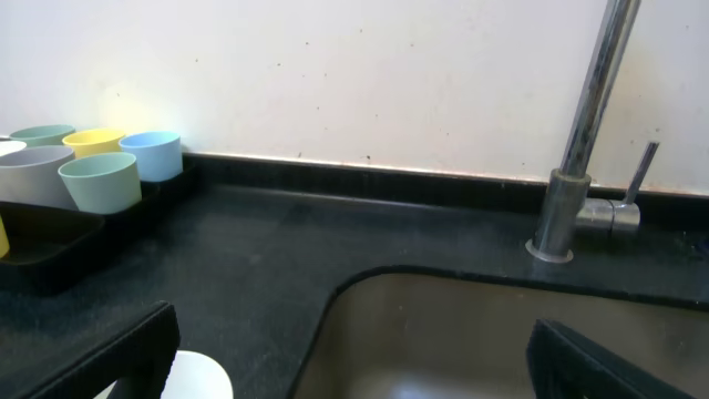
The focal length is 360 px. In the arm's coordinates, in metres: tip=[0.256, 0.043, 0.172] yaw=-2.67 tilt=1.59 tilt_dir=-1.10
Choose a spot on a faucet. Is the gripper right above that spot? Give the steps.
Faucet: at (572, 211)
Where the gripper would land: below the image
Gap right in the image ≈ 0.213 m
Gap up in the image ≈ 0.252 m
Image right, in the arm's axes = (cos(yaw), sin(yaw)) = (cos(-2.67), sin(-2.67)) = (-0.891, -0.454)
Image up, in the arm's axes = (-sin(yaw), cos(yaw)) = (0.454, -0.891)
Move = gap right × image right + gap up × image up = 0.213 × (-0.891, -0.454) + 0.252 × (0.454, -0.891) = (-0.075, -0.321) m
Target = tip + move = (0.256, 0.043) + (-0.075, -0.321) = (0.181, -0.278) m
Distance to move = √((-0.075)² + (-0.321)²) = 0.330 m
Lined up (within 0.02 m)? 0.330 ≥ 0.02, so no
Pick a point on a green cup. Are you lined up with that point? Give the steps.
Green cup: at (100, 176)
Where the gripper would land: below the image
Gap right in the image ≈ -0.280 m
Gap up in the image ≈ 0.281 m
Image right, in the arm's axes = (cos(yaw), sin(yaw)) = (cos(-2.67), sin(-2.67)) = (-0.891, -0.454)
Image up, in the arm's axes = (-sin(yaw), cos(yaw)) = (0.454, -0.891)
Move = gap right × image right + gap up × image up = -0.280 × (-0.891, -0.454) + 0.281 × (0.454, -0.891) = (0.377, -0.123) m
Target = tip + move = (0.256, 0.043) + (0.377, -0.123) = (0.633, -0.080) m
Distance to move = √(0.377² + (-0.123)²) = 0.397 m
Lined up (within 0.02 m)? 0.397 ≥ 0.02, so no
